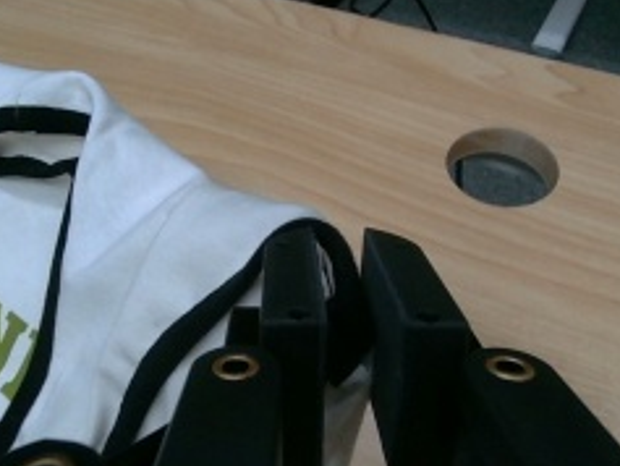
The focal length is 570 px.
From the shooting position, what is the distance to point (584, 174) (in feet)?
0.855

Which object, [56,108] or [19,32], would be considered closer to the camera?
[56,108]

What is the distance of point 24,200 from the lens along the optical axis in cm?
20.6

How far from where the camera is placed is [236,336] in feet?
0.276

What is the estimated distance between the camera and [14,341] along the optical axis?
0.196m

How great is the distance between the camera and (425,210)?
254 millimetres

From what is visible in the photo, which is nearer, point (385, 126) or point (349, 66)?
point (385, 126)

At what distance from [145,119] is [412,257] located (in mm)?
243

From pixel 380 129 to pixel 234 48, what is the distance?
0.359 feet

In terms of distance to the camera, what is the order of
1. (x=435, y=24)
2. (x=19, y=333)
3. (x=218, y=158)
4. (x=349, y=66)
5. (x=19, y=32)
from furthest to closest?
(x=435, y=24) → (x=19, y=32) → (x=349, y=66) → (x=218, y=158) → (x=19, y=333)

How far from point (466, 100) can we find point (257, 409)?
0.262 meters

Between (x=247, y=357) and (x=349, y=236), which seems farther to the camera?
(x=349, y=236)

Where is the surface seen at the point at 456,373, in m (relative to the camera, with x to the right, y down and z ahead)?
(0.019, 0.018, 0.075)

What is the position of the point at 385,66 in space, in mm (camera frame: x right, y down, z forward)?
(41, -91, 315)

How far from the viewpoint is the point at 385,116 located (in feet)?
0.956

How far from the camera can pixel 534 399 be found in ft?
0.216

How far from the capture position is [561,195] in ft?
0.835

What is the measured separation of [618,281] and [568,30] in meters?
1.372

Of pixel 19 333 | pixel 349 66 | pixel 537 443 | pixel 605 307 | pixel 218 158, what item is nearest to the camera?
pixel 537 443

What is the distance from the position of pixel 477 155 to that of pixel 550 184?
0.036 meters

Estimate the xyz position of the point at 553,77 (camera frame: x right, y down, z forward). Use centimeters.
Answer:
(12.6, -8.1, 30.0)

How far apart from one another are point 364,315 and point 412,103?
0.222 m

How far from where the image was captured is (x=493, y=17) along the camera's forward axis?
150.0 cm
